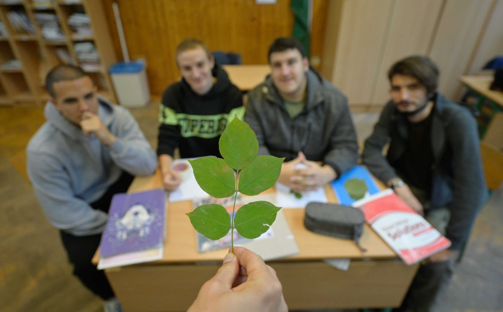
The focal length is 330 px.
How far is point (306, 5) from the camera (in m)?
2.988
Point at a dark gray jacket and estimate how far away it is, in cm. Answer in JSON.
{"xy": [445, 166], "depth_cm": 135.4}
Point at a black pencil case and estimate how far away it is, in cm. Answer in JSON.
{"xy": [335, 221], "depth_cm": 106.2}
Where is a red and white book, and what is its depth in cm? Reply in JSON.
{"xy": [402, 227], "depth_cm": 111.0}
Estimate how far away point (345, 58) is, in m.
2.948
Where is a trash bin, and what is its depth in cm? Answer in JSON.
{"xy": [130, 83], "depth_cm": 319.6}
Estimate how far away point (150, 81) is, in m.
3.491
